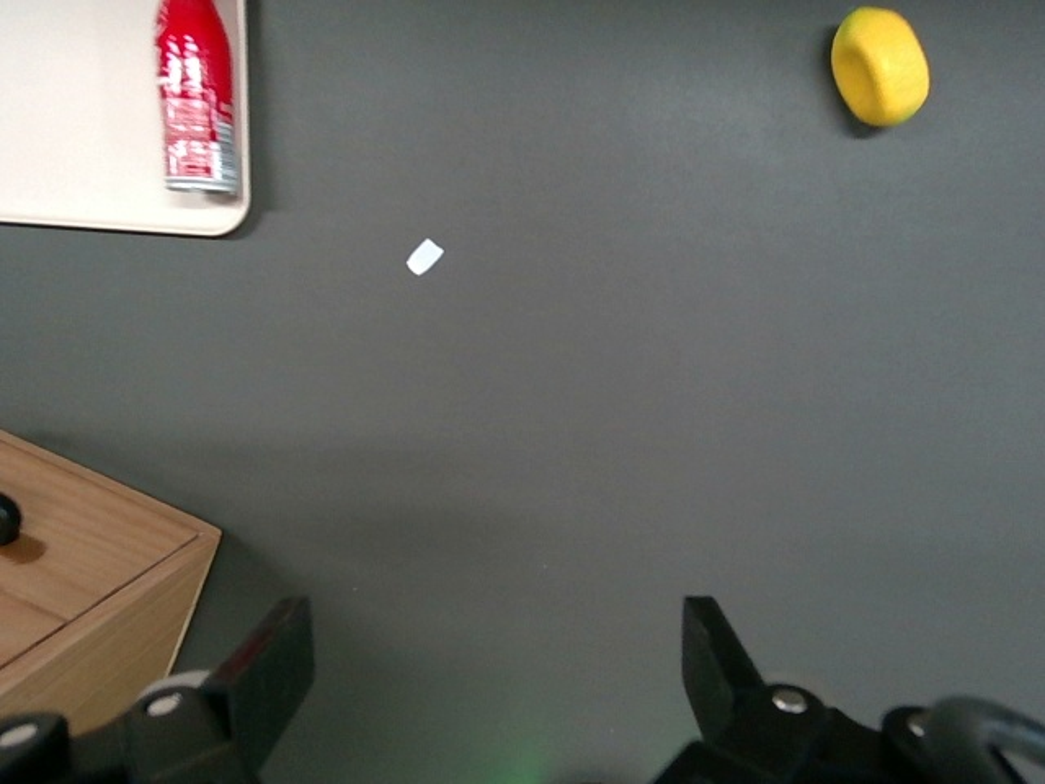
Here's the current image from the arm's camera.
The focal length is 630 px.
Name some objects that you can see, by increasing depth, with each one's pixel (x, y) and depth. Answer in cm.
- yellow lemon: [880, 67], 43.7 cm
- wooden drawer box: [102, 582], 44.9 cm
- red bottle: [193, 48], 45.9 cm
- white tray: [80, 126], 51.6 cm
- small white eraser: [423, 258], 52.2 cm

